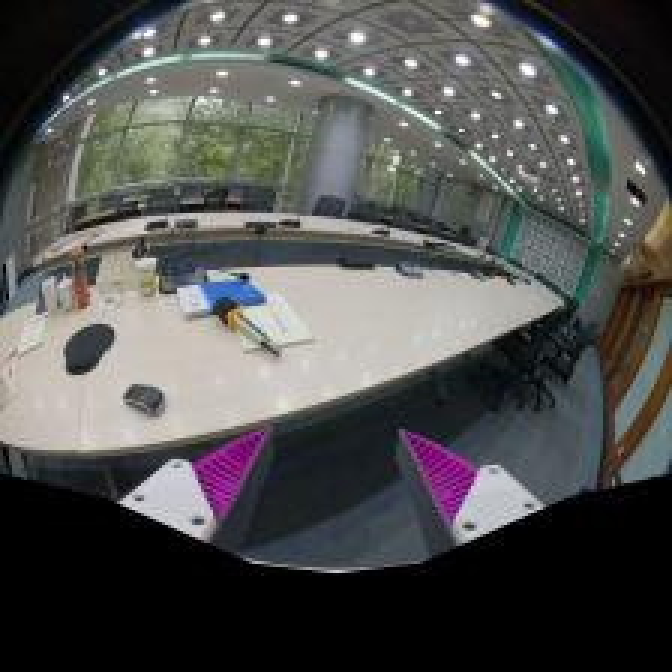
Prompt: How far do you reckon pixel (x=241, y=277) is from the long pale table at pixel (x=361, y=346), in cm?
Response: Straight line: 53.1 centimetres.

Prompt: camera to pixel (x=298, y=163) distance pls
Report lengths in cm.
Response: Around 516.6 centimetres.

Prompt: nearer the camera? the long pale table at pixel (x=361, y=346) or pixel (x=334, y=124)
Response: The nearer one is the long pale table at pixel (x=361, y=346).

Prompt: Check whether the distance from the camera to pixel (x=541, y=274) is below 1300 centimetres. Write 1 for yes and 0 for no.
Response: 1

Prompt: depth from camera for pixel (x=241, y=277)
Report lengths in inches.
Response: About 37.5 inches from the camera.

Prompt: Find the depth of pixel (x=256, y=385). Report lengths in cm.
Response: I'd say 58.2 centimetres.

